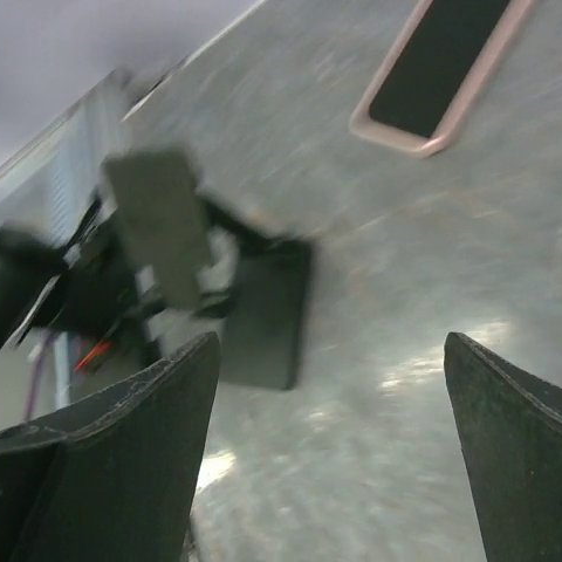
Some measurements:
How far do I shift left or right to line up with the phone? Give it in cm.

right by 8.7 cm

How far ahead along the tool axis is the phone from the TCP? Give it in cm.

26.9 cm

